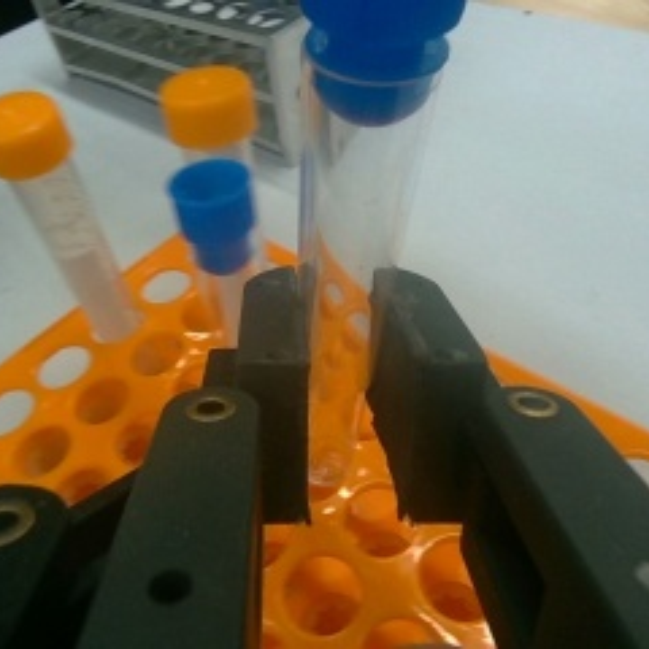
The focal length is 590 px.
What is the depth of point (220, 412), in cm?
7.2
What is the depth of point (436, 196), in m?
0.299
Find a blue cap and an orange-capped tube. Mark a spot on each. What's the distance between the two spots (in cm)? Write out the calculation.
Blue cap: pixel (209, 187), depth ≈ 11.2 cm
Orange-capped tube: pixel (17, 128), depth ≈ 13.2 cm
Offset in the image plane ≈ 5.0 cm
Depth offset = 13.2 - 11.2 = 2.0 cm
Distance = √(offset in the image plane² + depth offset²) = √(5.0² + 2.0²) = 5.4 cm
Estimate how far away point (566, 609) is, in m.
0.050
